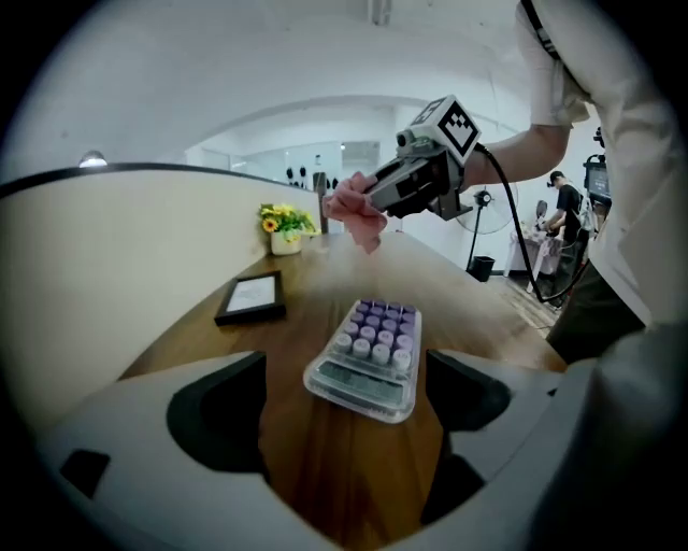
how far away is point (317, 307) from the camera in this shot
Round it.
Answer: 27 cm.
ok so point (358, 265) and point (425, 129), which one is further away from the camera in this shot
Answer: Point (358, 265).
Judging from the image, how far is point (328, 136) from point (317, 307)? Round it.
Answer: 404 cm.
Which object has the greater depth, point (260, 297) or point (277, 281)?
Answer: Point (277, 281).
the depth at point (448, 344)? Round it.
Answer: 18 cm.
